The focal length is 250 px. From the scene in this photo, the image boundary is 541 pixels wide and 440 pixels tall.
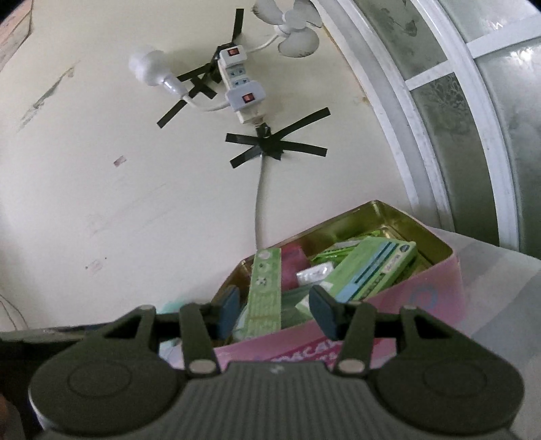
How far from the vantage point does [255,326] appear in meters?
0.254

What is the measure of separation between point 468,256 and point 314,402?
12.23 inches

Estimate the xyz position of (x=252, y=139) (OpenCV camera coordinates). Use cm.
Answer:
(-4.6, -18.8, 46.8)

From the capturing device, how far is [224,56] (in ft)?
1.192

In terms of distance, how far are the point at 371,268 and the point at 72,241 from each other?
0.660 meters

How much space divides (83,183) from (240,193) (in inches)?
15.22

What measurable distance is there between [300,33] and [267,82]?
0.160 meters

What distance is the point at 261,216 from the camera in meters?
0.508

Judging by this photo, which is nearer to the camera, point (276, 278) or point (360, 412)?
point (360, 412)

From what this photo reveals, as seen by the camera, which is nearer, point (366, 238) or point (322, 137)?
point (366, 238)

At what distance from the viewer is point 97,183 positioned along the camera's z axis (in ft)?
1.511

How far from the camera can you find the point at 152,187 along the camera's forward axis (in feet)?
1.562

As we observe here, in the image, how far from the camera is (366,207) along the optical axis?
447 mm

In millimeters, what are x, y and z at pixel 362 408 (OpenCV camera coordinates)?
(18, 35, 41)

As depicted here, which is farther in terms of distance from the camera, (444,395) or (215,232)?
(215,232)

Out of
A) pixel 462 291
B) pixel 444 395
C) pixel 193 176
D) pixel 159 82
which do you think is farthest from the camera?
pixel 193 176

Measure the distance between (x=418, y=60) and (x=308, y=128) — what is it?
267 mm

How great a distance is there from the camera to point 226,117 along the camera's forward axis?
45.8 cm

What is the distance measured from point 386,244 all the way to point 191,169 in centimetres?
39.0

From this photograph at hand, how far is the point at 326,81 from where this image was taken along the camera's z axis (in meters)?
0.456

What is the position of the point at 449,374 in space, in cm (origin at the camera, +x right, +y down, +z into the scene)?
(4.3, 3.5, 4.5)

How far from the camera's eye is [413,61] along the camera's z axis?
328 millimetres

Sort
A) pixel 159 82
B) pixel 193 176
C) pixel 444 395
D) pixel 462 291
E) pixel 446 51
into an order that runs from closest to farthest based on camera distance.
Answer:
1. pixel 444 395
2. pixel 462 291
3. pixel 446 51
4. pixel 159 82
5. pixel 193 176
